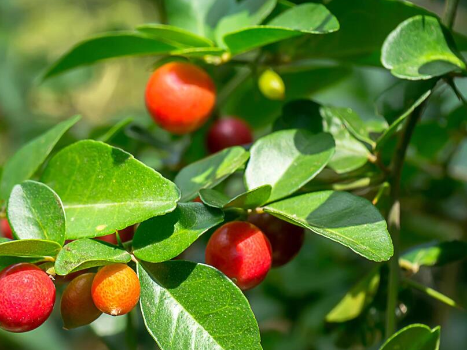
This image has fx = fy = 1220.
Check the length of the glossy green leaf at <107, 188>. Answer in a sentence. I make the glossy green leaf at <107, 188> about 0.024 m.
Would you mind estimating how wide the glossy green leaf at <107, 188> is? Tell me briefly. 0.016 m
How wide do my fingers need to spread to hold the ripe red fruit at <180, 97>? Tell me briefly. Around 0.015 m across.
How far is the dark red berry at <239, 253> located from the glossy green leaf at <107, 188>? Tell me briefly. Somewhere around 0.027 m.
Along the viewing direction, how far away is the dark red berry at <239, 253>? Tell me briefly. 0.222 m from the camera.
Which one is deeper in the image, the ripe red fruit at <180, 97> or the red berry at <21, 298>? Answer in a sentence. The ripe red fruit sits farther back.
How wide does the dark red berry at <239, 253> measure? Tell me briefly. About 0.012 m, judging by the image.
